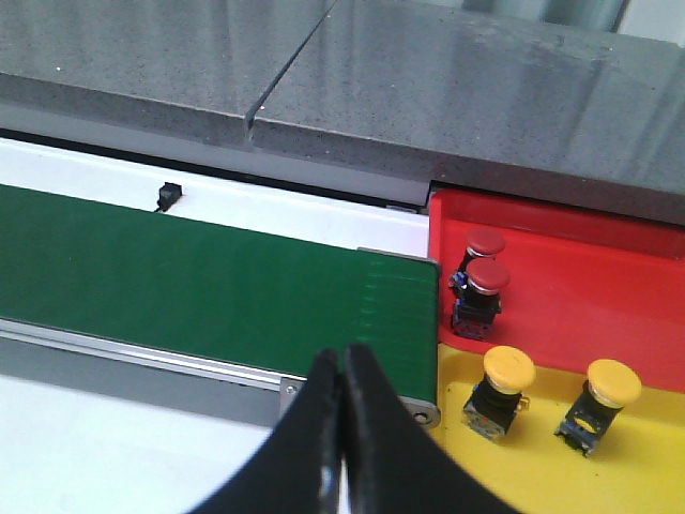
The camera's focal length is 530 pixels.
Is the spot at pixel x=349, y=439 out past 49 mm from the camera?

yes

Is the spot at pixel x=355, y=186 out past 510 mm from the camera?

yes

Is the spot at pixel x=423, y=465 out past 31 mm from the camera?

yes

Is the spot at pixel x=39, y=47 out past 320 mm from the camera?

yes

Is the spot at pixel x=185, y=403 out past 900 mm from the camera?

no

